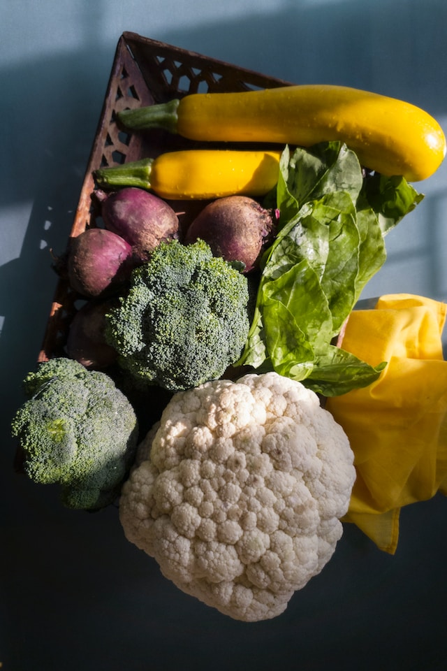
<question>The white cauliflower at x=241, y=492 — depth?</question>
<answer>Estimated at 479 millimeters.</answer>
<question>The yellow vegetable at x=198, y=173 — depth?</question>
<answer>Estimated at 553 millimeters.</answer>
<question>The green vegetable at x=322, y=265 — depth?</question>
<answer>Estimated at 550 millimeters.</answer>
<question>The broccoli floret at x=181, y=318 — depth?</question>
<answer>Estimated at 500 millimeters.</answer>
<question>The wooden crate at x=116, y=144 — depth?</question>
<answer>Estimated at 583 millimeters.</answer>
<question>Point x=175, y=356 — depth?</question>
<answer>Estimated at 503 millimeters.</answer>
